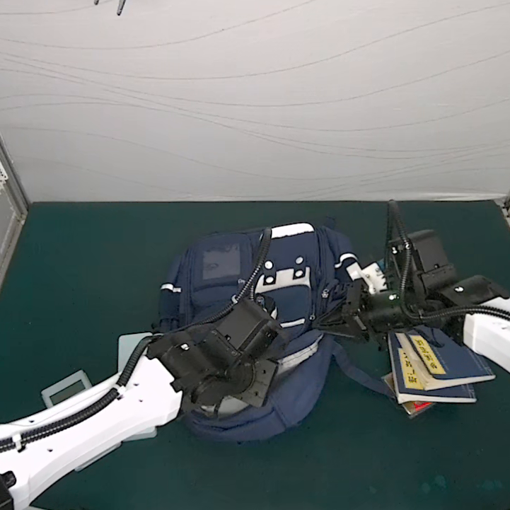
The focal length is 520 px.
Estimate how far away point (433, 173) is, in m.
1.217
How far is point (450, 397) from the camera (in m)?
0.894
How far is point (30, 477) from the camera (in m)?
0.428
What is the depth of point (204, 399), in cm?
55.6
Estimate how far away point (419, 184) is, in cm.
123.9
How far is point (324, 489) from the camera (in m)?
0.835
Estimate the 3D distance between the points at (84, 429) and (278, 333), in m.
0.255
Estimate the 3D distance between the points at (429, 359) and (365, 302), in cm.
26.5
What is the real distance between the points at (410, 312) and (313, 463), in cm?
33.4
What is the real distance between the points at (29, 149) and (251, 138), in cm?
49.2
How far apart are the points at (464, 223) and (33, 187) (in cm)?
101.8
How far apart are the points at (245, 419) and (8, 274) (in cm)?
65.0
